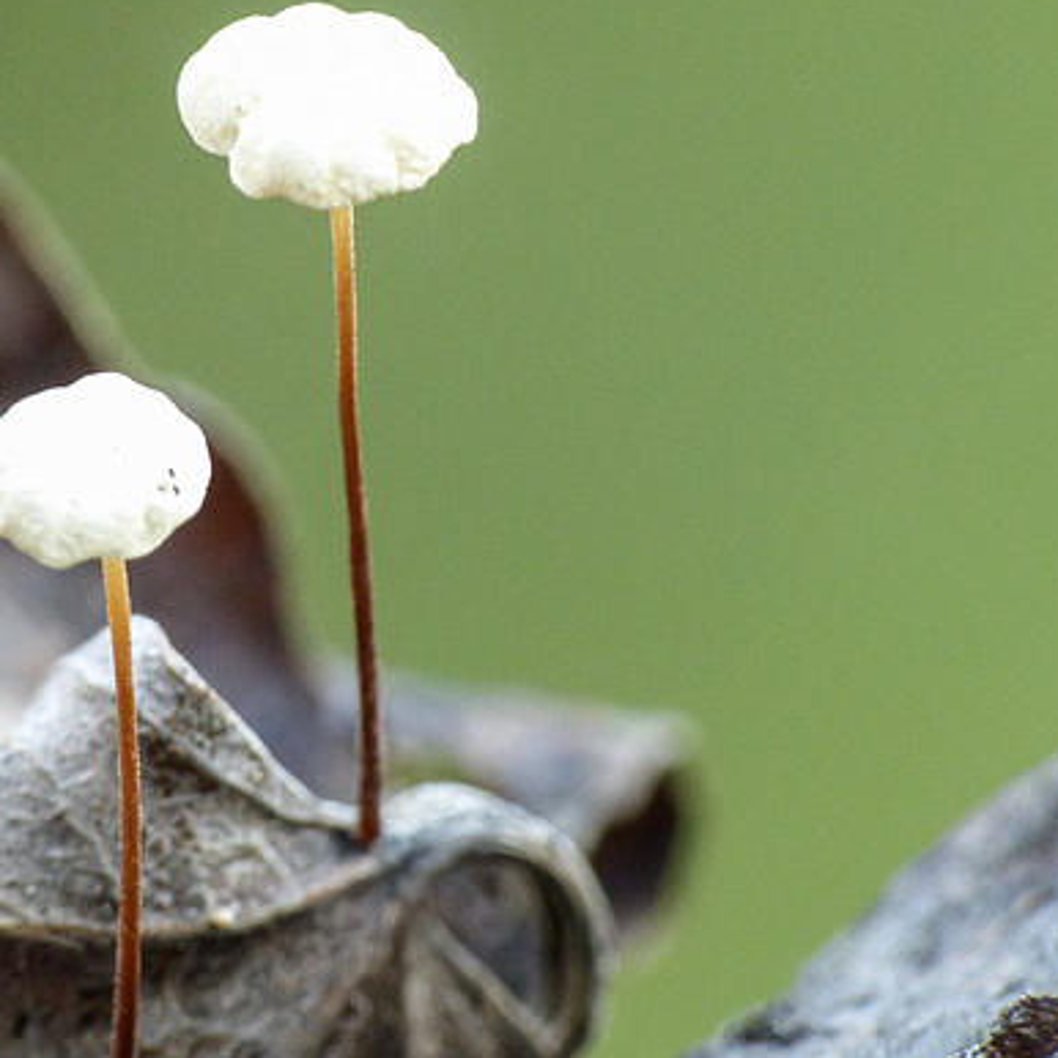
Distance of the white mushroom at <333, 160> from the lens? 3.0 inches
How long would a straight line from the spot at pixel <1034, 864> to the thin mushroom stem at <127, 916> be? 1.0 inches
Compute the depth of the shorter mushroom at <113, 519> in camera coordinates. 2.9 inches
How far off is the spot at pixel <774, 1053> from whoever took this picture? 3.3 inches
